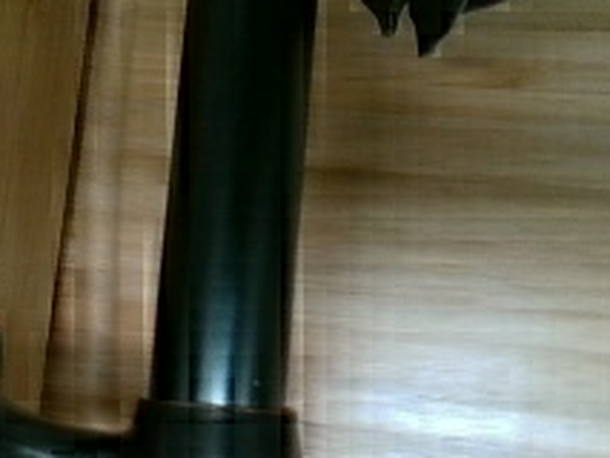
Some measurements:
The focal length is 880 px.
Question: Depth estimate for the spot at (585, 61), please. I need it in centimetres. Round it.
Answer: around 21 cm

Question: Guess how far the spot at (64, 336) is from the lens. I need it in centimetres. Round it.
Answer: around 21 cm

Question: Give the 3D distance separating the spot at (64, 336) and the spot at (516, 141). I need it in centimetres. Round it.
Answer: around 12 cm

